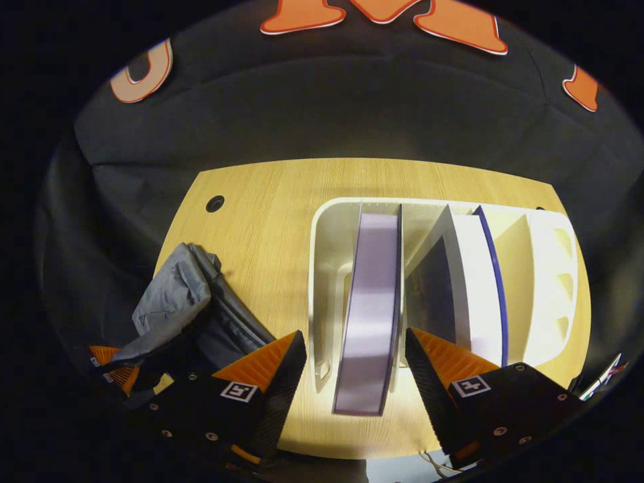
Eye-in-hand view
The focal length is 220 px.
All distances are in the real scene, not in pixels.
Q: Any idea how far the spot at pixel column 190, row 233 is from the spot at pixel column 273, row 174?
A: 0.270 m
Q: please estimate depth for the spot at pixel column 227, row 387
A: 0.064 m
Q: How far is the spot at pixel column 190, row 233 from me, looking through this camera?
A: 0.472 m
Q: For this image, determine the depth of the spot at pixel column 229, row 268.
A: 0.406 m
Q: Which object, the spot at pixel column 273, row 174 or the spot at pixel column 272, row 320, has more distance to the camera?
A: The spot at pixel column 273, row 174
